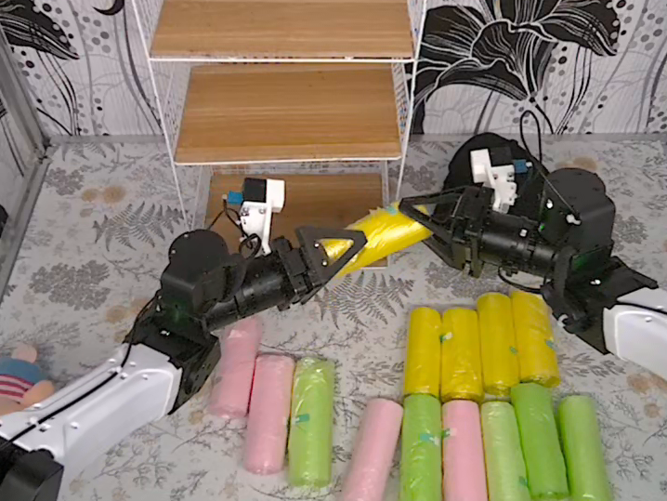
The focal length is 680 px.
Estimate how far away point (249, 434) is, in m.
0.871
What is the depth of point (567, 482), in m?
0.819
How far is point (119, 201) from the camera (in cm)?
115.2
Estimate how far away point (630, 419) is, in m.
0.904
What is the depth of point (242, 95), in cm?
94.4
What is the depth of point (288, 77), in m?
0.969
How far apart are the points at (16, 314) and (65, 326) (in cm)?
8.3
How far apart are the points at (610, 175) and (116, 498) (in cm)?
92.9
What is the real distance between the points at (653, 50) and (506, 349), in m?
0.590
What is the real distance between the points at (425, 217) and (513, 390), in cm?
31.4
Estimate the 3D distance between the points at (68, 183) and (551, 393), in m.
0.845
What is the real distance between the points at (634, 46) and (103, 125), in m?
0.941
